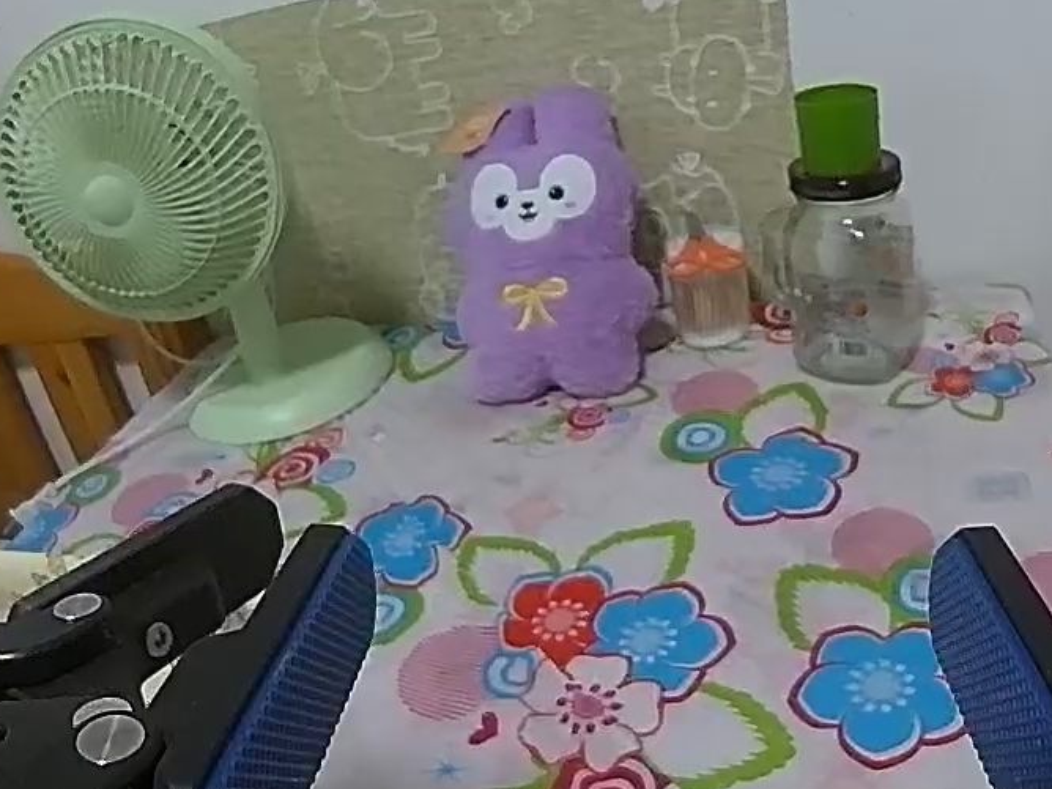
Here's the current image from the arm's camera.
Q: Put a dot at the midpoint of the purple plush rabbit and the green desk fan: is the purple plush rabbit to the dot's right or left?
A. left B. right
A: B
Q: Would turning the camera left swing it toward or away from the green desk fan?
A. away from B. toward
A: B
